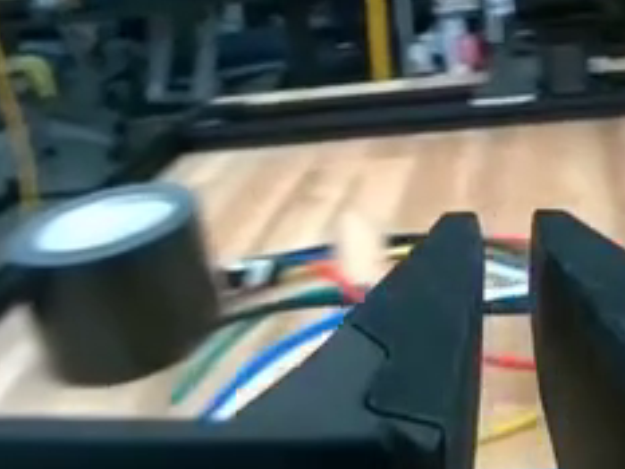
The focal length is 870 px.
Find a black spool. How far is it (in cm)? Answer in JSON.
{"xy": [105, 250], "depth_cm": 45.0}
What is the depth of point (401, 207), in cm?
63.4
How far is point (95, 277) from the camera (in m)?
0.445
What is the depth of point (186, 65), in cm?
311.1
